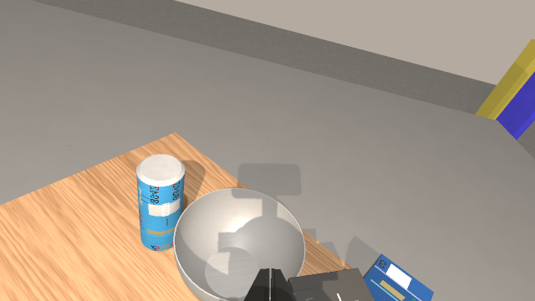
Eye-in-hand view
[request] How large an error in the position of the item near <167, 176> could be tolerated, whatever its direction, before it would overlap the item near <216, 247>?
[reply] Approx. 0.01 m.
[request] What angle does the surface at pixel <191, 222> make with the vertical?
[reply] Approx. 19°.
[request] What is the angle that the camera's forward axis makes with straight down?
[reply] Approx. 53°.
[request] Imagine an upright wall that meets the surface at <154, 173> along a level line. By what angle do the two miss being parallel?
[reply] Approx. 90°.
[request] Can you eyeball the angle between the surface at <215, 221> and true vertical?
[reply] Approx. 32°.
